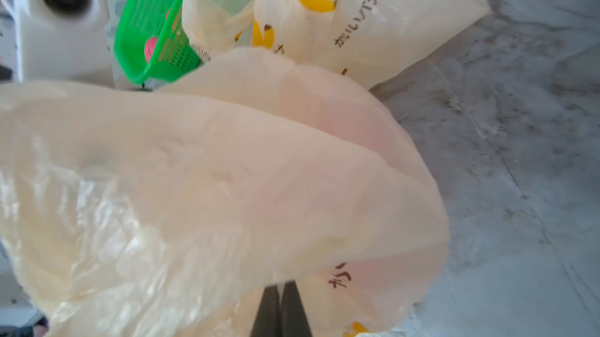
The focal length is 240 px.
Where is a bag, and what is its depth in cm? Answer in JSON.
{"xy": [357, 11], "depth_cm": 21.2}
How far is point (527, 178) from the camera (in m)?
0.185
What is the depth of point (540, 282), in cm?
17.2
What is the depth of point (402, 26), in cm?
21.1
